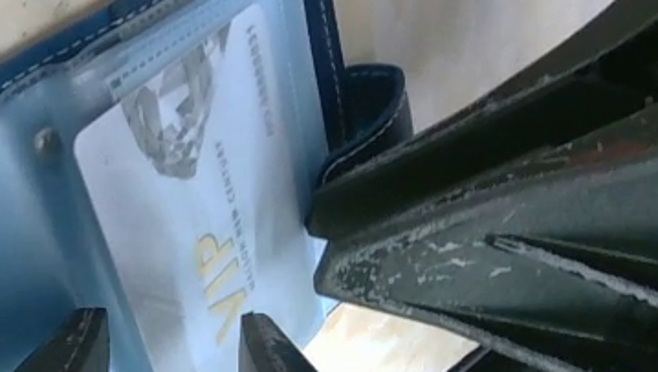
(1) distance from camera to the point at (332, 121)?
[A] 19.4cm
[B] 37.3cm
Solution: [A] 19.4cm
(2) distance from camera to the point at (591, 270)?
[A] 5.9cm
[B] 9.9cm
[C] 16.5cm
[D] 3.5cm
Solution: [C] 16.5cm
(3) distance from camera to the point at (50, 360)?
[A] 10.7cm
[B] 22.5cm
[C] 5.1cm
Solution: [A] 10.7cm
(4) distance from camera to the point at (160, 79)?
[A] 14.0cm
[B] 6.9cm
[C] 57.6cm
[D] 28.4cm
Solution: [A] 14.0cm
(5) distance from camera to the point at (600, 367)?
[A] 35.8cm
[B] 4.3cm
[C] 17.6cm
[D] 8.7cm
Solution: [C] 17.6cm
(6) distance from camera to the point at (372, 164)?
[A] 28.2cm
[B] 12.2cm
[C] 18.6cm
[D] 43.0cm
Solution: [C] 18.6cm
